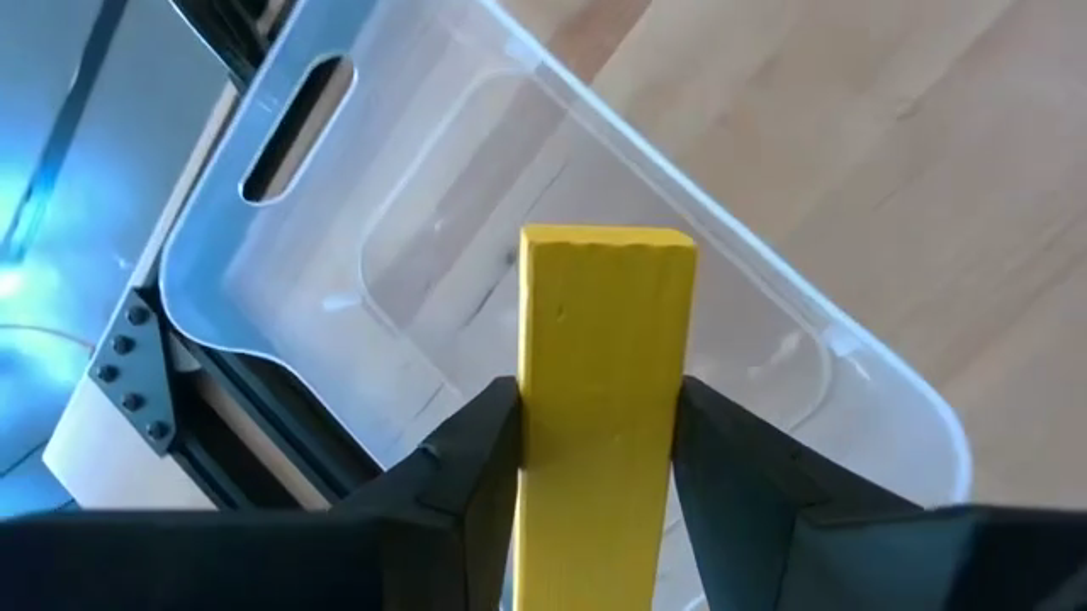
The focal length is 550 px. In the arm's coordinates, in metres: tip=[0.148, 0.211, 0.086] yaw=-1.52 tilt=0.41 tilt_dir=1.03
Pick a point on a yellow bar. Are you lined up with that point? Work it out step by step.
Yellow bar: at (598, 408)
Going straight down, the gripper lands at: (598, 406)
Error right in the image: about 0.003 m
Error up in the image: about 0.003 m
Image right, in the arm's axes = (cos(yaw), sin(yaw)) = (cos(-1.52), sin(-1.52)) = (0.051, -0.999)
Image up, in the arm's axes = (-sin(yaw), cos(yaw)) = (0.999, 0.051)
Move = error right * image right + error up * image up = 0.003 * (0.051, -0.999) + 0.003 * (0.999, 0.051) = (0.003, -0.003) m
Target = tip + move = (0.148, 0.211) + (0.003, -0.003) = (0.151, 0.208) m
Distance to move = sqrt(0.003^2 + (-0.003)^2) = 0.004 m
Lined up (within 0.02 m)? 0.004 < 0.02, so yes
